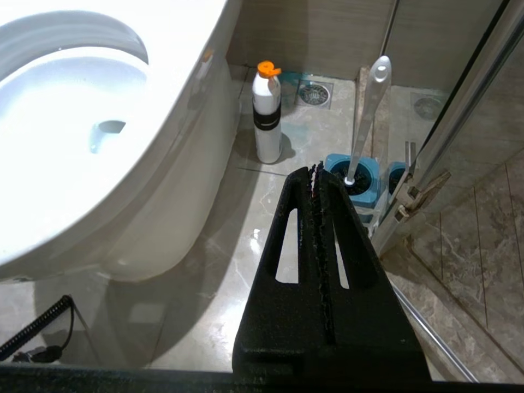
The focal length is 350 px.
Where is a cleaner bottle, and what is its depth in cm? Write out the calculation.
Location: (266, 83)
Edge pixels: (253, 112), (281, 112)
Apparent size = 281 - 253 = 28 px
Real size ≈ 5.6 cm
Depth = focal length * real size / apparent size = 350 * 5.6 / 28 = 70.0 cm
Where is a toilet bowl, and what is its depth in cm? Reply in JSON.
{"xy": [82, 100], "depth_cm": 61.7}
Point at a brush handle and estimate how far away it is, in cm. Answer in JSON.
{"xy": [380, 71], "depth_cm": 40.9}
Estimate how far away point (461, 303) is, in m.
0.672
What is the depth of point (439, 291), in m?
0.671
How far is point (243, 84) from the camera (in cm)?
101.2
